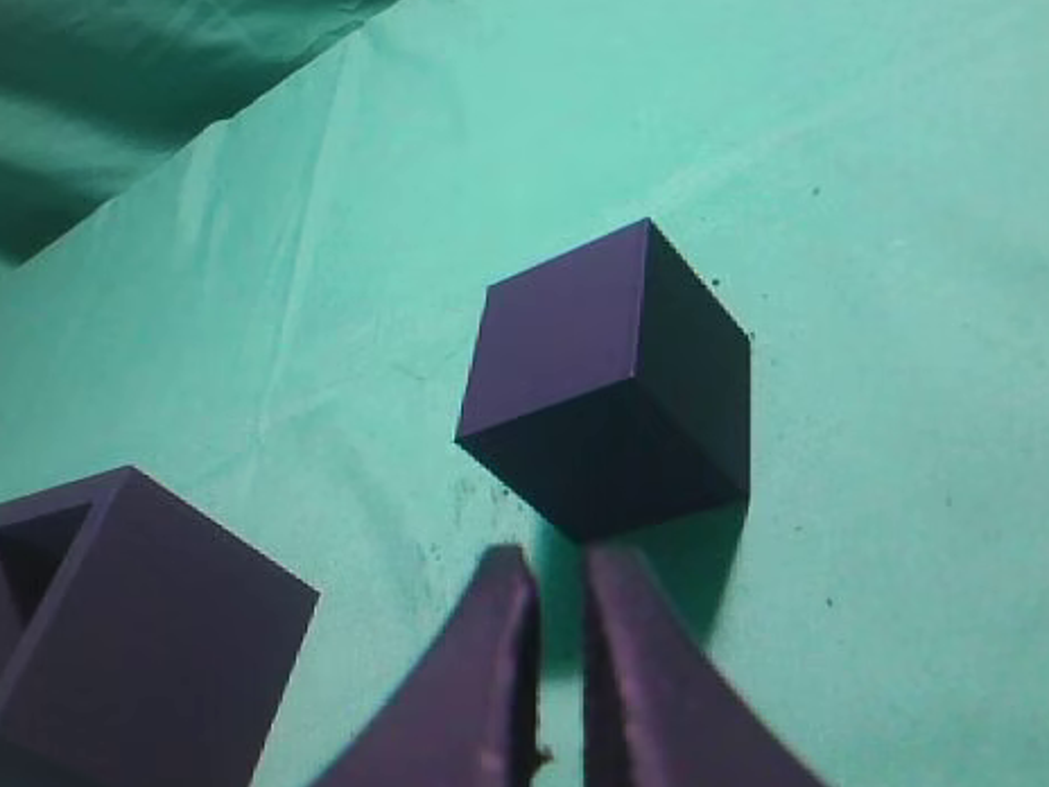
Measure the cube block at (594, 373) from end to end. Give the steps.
Actual span ≈ 7.4 cm
Edges: (546, 263), (658, 520)
Span in the image = √((658 − 546)² + (520 − 263)²) = 280 px
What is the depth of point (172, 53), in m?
0.774
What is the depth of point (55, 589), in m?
0.295
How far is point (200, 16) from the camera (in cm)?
75.8
